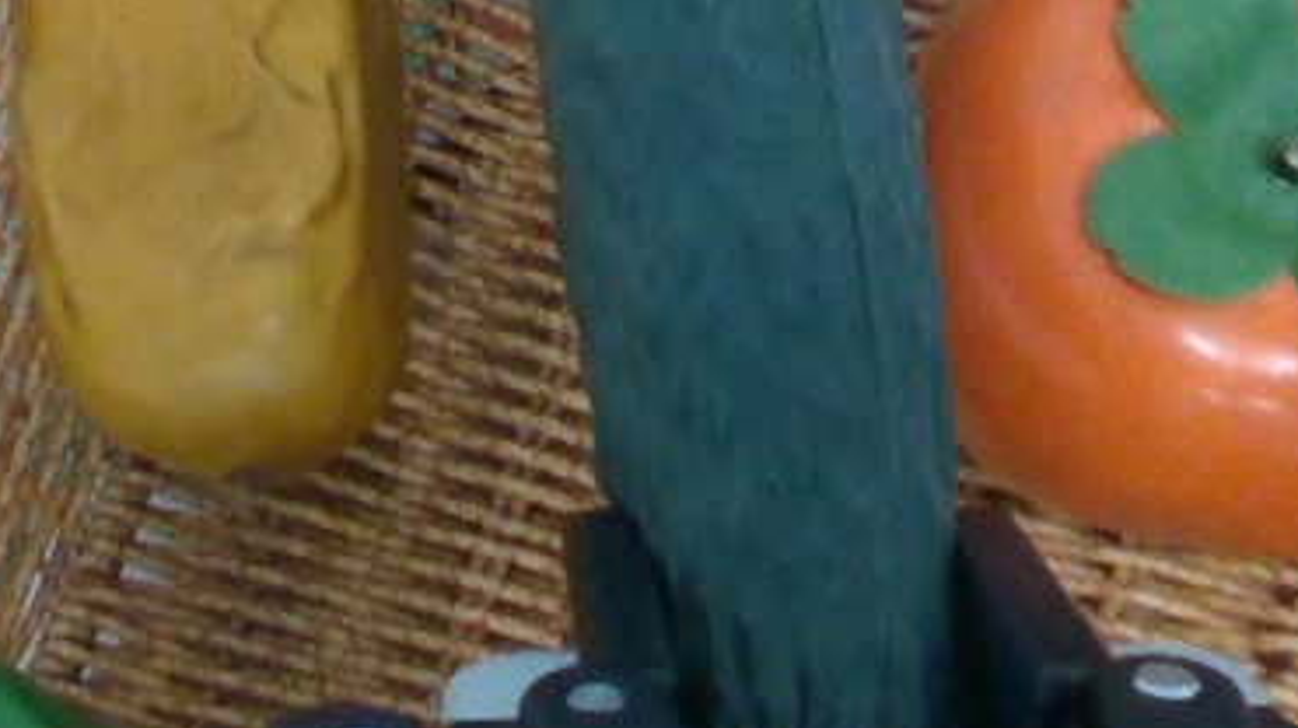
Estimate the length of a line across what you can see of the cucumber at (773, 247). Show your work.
Real span ≈ 3.0 cm
Endpoints: (566, 277), (930, 225)
Span in the image = √((930 - 566)² + (277 - 225)²) = 368 px
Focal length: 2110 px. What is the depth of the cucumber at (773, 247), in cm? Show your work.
Distance from the camera = focal length · real span / span in the image = 2110 · 3.0 / 368 = 17.2 cm
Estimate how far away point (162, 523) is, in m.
0.31
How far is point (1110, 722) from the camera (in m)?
0.13
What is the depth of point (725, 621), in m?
0.16
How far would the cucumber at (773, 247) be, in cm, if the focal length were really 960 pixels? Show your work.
Distance from the camera = focal length · real span / span in the image = 960 · 3.0 / 368 = 7.8 cm
